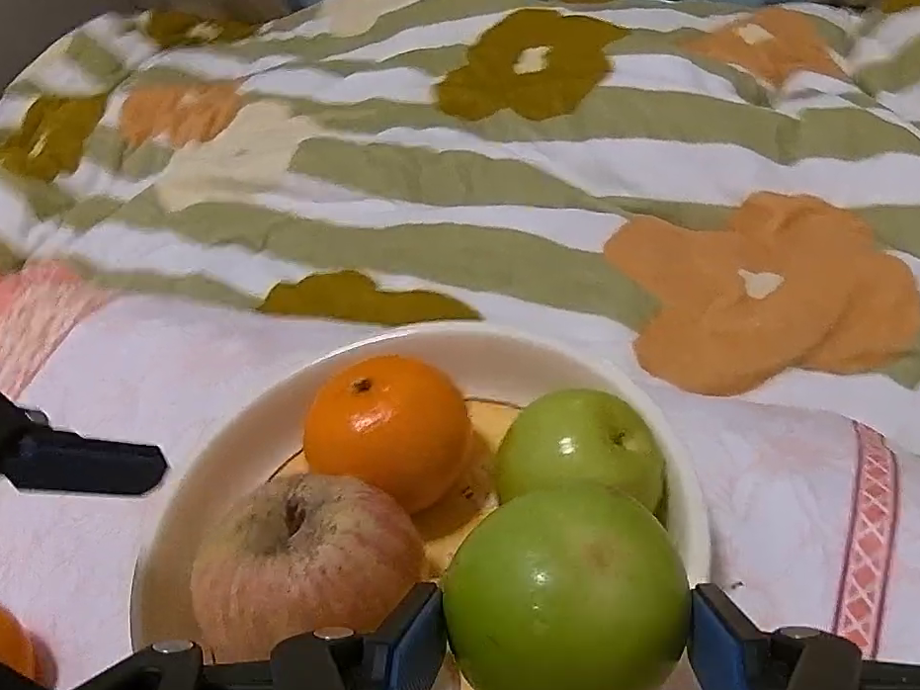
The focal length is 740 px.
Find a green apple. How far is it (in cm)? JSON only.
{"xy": [568, 599], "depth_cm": 12.2}
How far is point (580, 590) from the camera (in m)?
0.12
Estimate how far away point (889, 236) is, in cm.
59.5
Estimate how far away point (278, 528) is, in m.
0.20
